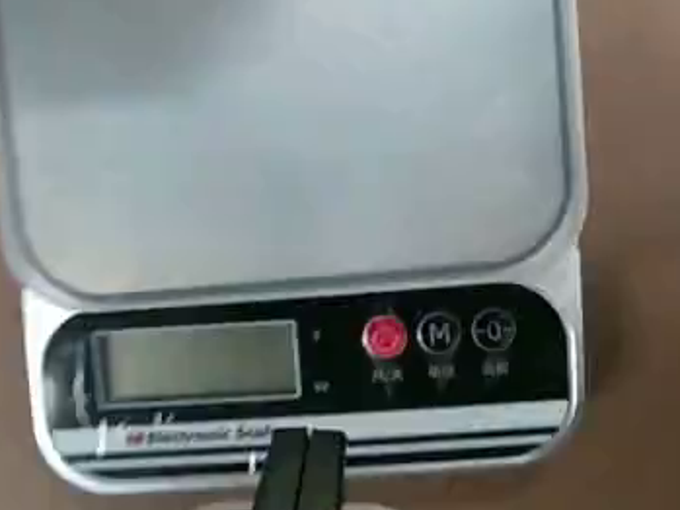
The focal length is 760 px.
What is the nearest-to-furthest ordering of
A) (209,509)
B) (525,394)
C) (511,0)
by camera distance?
(209,509), (511,0), (525,394)

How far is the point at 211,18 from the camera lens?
17.6cm

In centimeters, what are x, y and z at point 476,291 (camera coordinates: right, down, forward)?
(3.6, 0.9, 19.9)

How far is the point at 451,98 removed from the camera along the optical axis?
0.177m

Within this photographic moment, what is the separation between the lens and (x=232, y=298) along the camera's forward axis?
0.605ft

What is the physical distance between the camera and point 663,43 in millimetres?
211

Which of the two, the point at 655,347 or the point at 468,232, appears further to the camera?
the point at 655,347

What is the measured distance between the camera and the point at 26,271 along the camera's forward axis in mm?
184

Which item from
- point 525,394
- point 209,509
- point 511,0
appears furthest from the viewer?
point 525,394

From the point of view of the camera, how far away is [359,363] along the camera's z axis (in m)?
0.202

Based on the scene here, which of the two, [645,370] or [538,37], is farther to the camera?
[645,370]

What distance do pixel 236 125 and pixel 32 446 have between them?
120mm

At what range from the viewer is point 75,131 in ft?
0.589

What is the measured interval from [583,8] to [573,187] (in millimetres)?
63

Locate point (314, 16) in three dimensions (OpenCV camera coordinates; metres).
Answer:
(-0.006, -0.056, 0.176)

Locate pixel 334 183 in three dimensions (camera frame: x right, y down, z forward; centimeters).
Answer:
(-0.1, -1.7, 18.1)

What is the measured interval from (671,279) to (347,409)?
101mm

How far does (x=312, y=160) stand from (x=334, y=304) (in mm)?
41

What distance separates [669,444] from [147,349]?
154 mm

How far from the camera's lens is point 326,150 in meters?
0.180

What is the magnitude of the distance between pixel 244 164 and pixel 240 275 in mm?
27

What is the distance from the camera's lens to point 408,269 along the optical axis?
0.183 metres

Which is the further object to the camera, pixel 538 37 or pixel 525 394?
pixel 525 394
